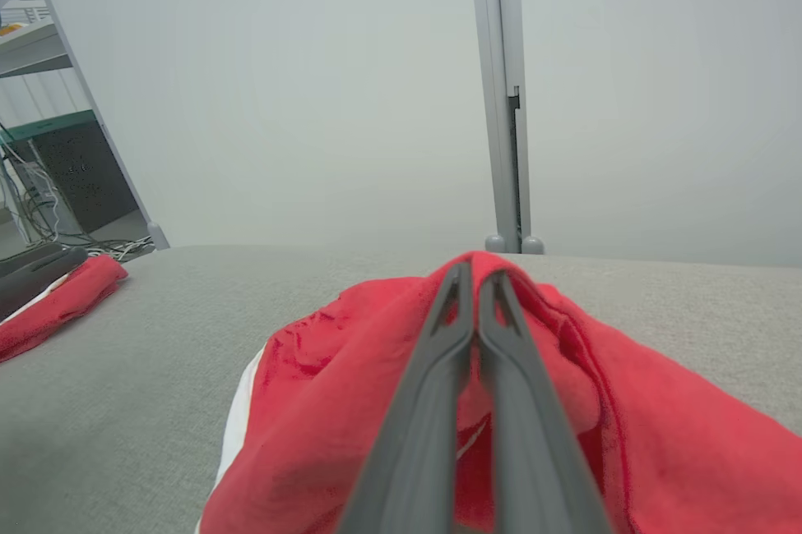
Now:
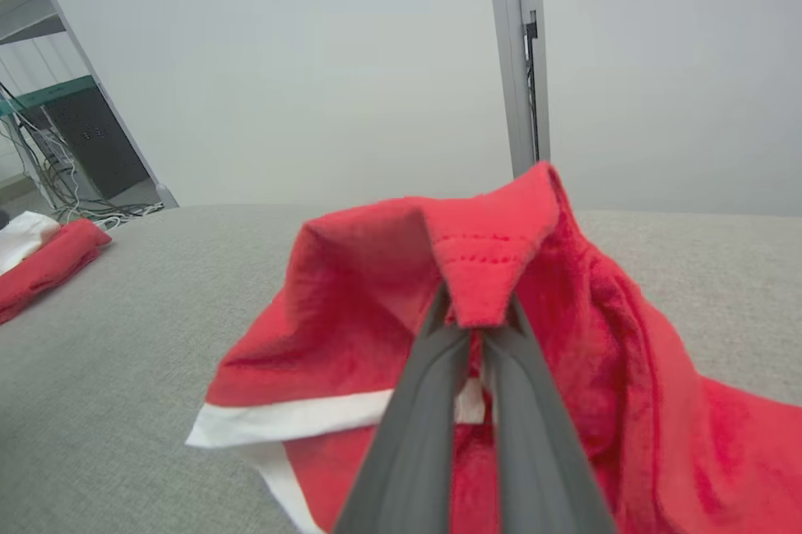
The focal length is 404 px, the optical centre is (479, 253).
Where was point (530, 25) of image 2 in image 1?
[514, 98]
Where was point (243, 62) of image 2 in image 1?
[250, 114]
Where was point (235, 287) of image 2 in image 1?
[261, 319]
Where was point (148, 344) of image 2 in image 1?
[187, 366]
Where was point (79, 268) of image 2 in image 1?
[99, 300]
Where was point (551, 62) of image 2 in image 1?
[531, 129]
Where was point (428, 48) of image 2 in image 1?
[424, 111]
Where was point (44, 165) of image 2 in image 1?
[23, 197]
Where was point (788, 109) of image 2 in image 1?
[730, 174]
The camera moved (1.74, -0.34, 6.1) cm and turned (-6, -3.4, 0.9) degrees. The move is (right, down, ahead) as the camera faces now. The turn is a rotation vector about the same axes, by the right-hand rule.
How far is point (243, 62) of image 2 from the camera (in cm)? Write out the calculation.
In image 1: (250, 114)
Lens distortion: small
Corrected for the turn = (250, 114) rotated by (6, 3.4, -0.9) degrees = (270, 74)
Parallax in x = 270 − 243 = 27 px
Pixels from centre = 270 − 479 = -209 px
Depth = (focal length × move right − pixels from centre × move ahead) ÷ parallax = (404 × 1.74 − (-209) × 6.1) ÷ 27 = (702.96 − (-1274.9)) ÷ 27 = 1977.86 ÷ 27 = 73.3 cm
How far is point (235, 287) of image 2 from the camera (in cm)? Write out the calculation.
In image 1: (261, 319)
Lens distortion: small
Corrected for the turn = (261, 319) rotated by (6, 3.4, -0.9) degrees = (294, 278)
Parallax in x = 294 − 235 = 59 px
Pixels from centre = 294 − 479 = -185 px
Depth = (focal length × move right − pixels from centre × move ahead) ÷ parallax = (404 × 1.74 − (-185) × 6.1) ÷ 59 = (702.96 − (-1128.5)) ÷ 59 = 1831.46 ÷ 59 = 31.0 cm
